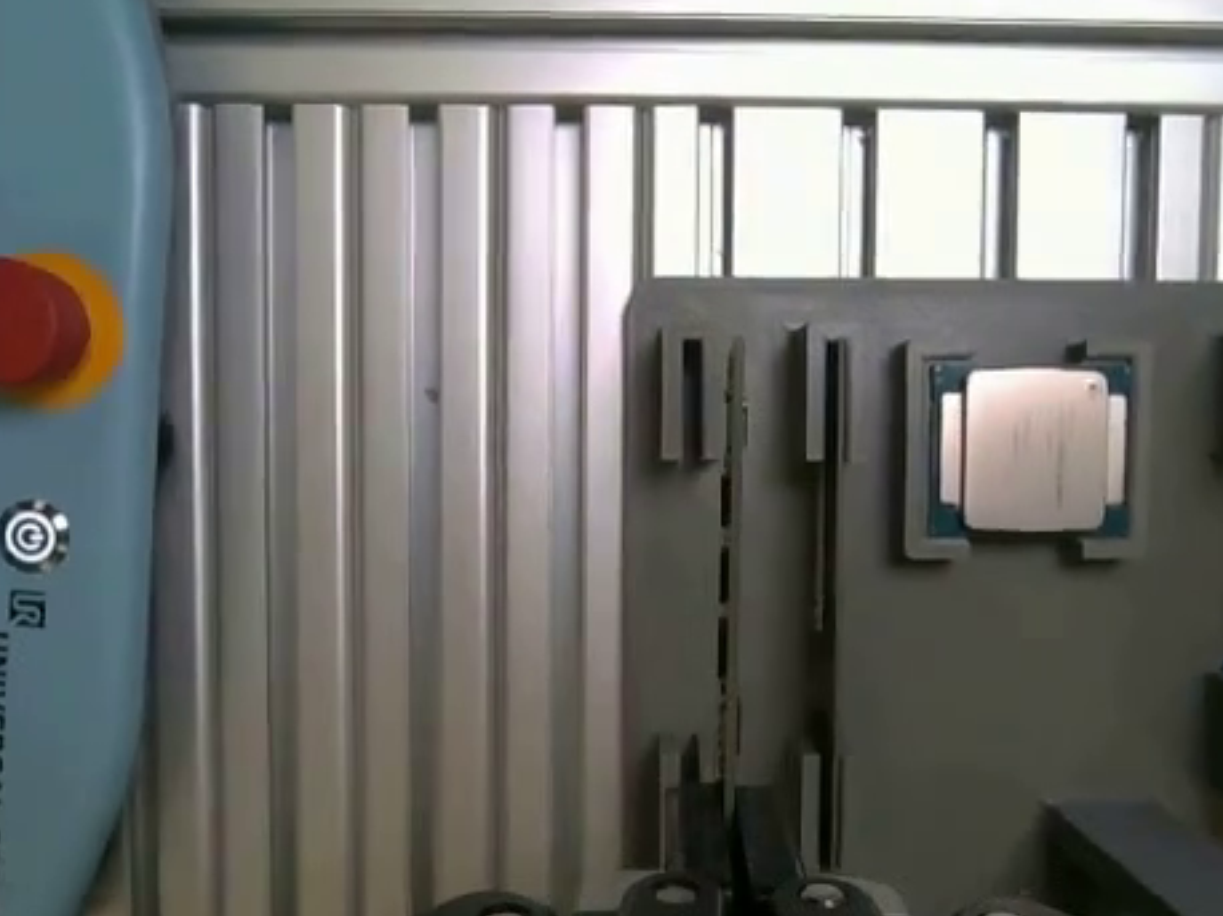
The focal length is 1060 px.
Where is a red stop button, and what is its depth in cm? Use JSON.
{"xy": [9, 321], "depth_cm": 23.1}
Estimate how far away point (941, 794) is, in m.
0.29
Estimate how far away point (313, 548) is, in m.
0.29
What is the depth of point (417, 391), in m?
0.30
